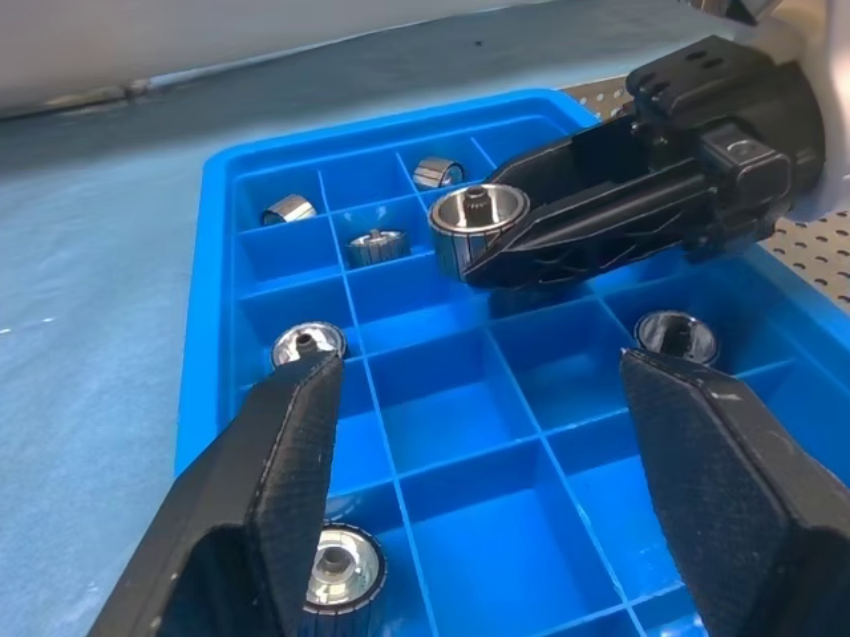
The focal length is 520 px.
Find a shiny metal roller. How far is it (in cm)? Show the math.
Pixel: (468, 218)
Endpoints: (435, 253), (502, 185)
Span in the image = sqrt((502 - 435)**2 + (253 - 185)**2) = 95 px
Real span ~ 3.5 cm
Distance = focal length * real span / span in the image = 520 * 3.5 / 95 = 19.2 cm
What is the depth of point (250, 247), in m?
0.283
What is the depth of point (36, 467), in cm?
22.8
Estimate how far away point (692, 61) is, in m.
0.156
